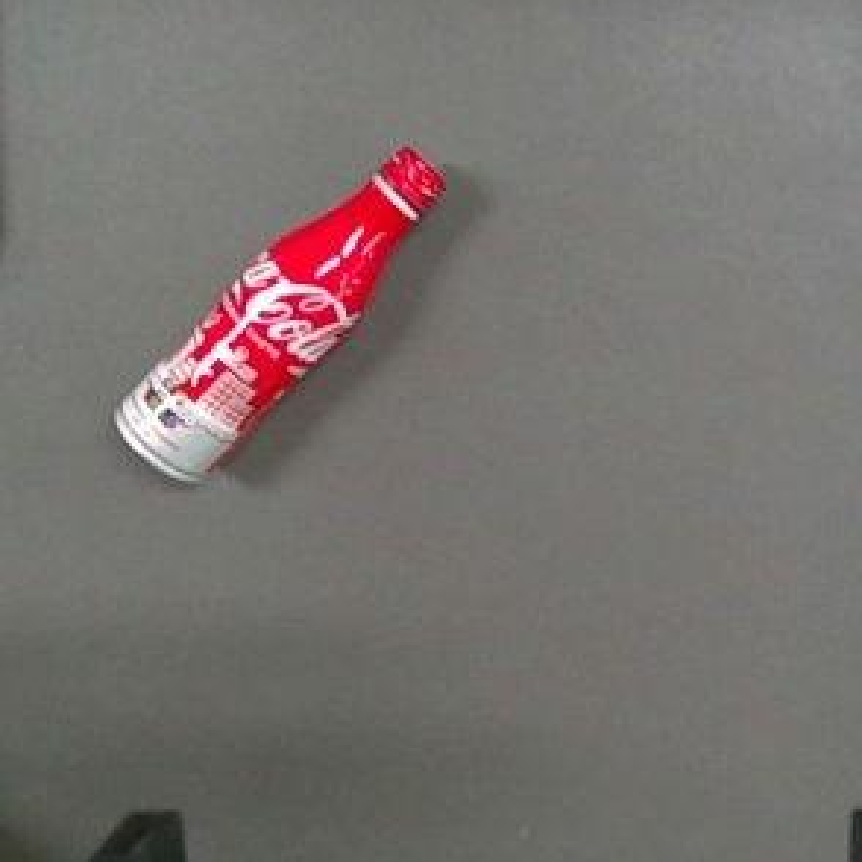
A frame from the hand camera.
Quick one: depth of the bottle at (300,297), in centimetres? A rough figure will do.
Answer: 50
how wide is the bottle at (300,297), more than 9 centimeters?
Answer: Nope
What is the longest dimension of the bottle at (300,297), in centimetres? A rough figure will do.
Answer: 19
